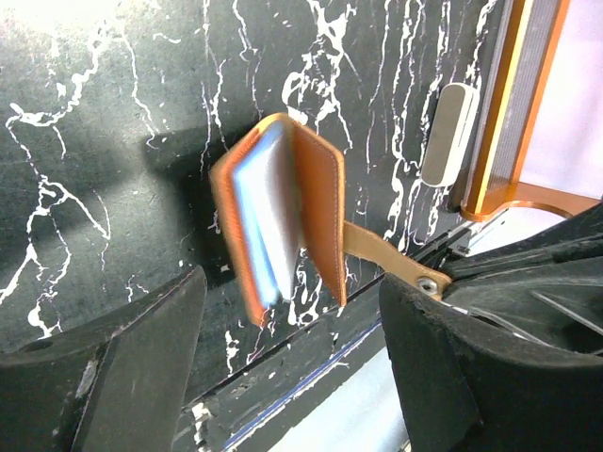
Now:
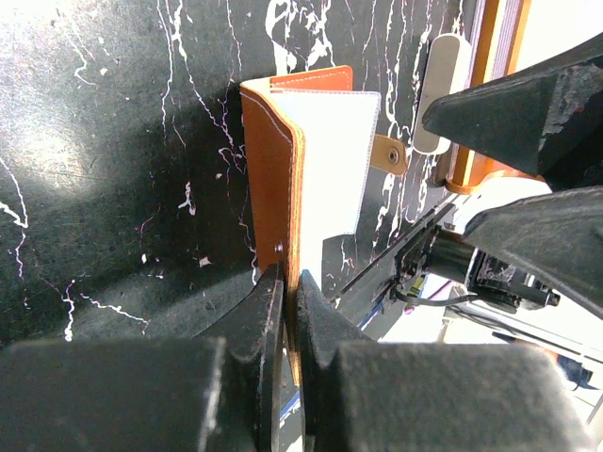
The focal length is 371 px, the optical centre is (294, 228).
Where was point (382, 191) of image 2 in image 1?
[388, 217]
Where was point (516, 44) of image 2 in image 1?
[541, 82]
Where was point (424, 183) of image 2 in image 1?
[435, 209]
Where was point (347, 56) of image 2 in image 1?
[354, 109]
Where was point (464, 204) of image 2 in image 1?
[484, 230]
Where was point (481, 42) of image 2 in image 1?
[498, 81]
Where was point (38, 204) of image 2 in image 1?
[117, 225]
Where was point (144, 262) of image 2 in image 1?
[181, 266]
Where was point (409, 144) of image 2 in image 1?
[417, 176]
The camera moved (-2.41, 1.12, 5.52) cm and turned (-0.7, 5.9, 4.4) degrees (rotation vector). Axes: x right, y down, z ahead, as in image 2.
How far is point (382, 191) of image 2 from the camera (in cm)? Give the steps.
Match in image 1: (388, 217)
Lens distortion: small
Corrected for the turn = (388, 217) rotated by (0.7, -5.9, -4.4) degrees = (347, 207)
Disparity in x = 347 - 382 = -35 px
Pixels from centre = 347 - 294 = 53 px
Depth = (focal length · move right - pixels from centre · move ahead) / disparity = (371 · (-2.41) - 53 · 5.52) / (-35) = (-894.11 - 292.56) / (-35) = -1186.67 / (-35) = 33.9 cm
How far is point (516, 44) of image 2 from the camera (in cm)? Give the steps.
Match in image 1: (541, 82)
Lens distortion: small
Corrected for the turn = (541, 82) rotated by (0.7, -5.9, -4.4) degrees = (479, 69)
Disparity in x = 479 - 516 = -37 px
Pixels from centre = 479 - 294 = 185 px
Depth = (focal length · move right - pixels from centre · move ahead) / disparity = (371 · (-2.41) - 185 · 5.52) / (-37) = (-894.11 - 1021.2) / (-37) = -1915.31 / (-37) = 51.8 cm
